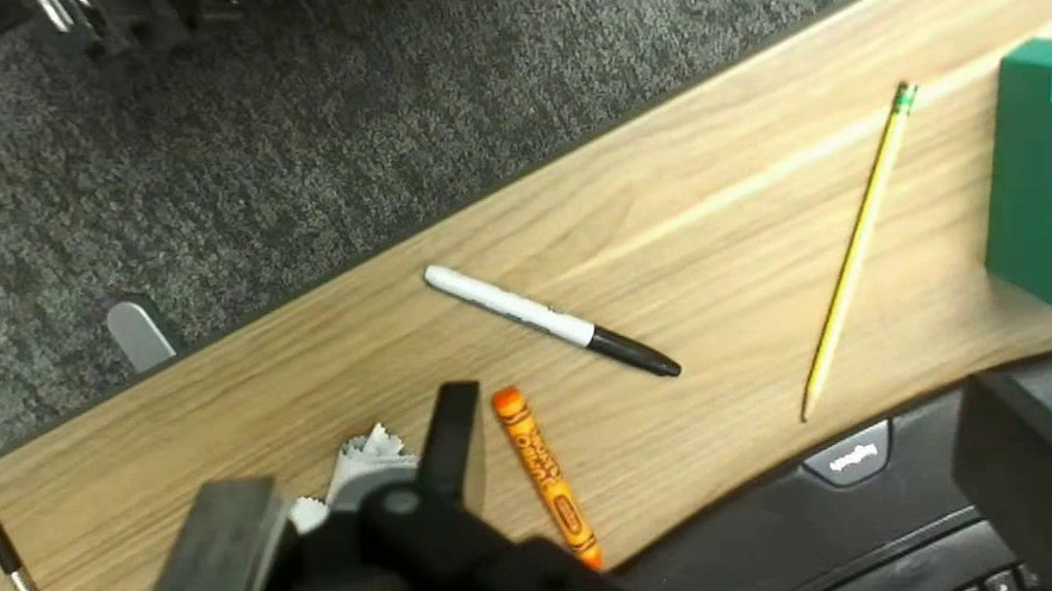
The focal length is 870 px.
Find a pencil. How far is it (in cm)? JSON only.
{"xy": [903, 91], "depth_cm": 40.5}
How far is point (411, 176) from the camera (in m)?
1.158
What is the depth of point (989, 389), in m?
0.151
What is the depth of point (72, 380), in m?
1.221
